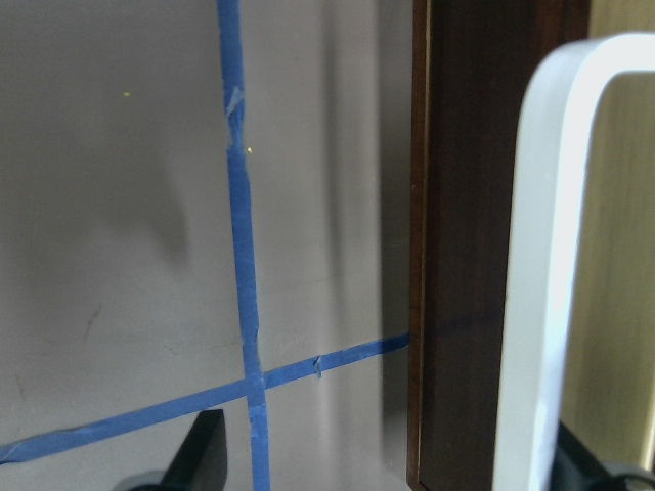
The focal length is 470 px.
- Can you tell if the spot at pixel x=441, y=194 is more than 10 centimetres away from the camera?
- yep
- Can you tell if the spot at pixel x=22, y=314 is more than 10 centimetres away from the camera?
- yep
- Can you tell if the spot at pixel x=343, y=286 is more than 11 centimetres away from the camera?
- yep
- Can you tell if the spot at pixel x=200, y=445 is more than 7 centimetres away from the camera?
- yep
